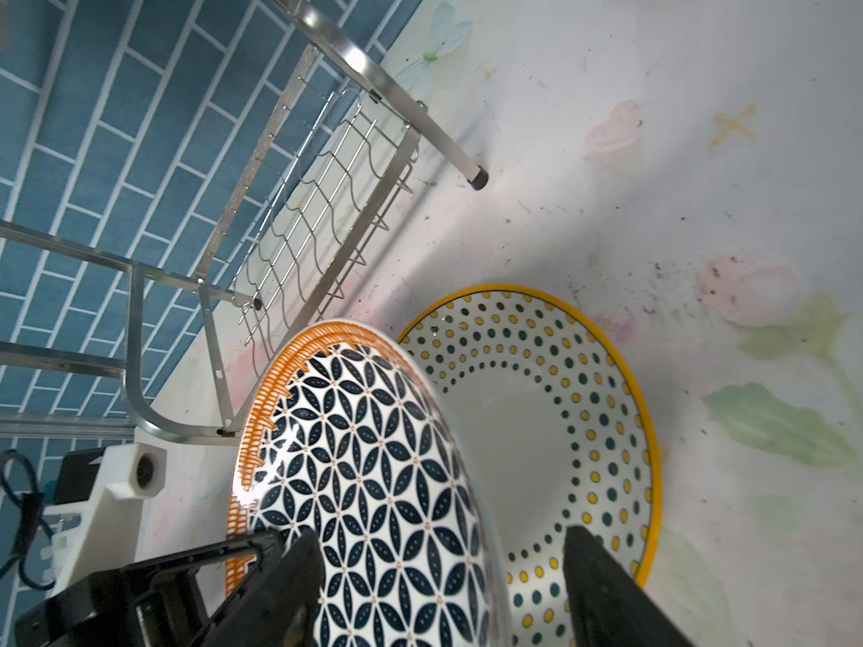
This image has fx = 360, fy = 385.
Q: Determine how far the end effector tips are from the black-and-white geometric plate near (372,475). (Unit: millimeters) Return JSON.
A: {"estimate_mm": 118}
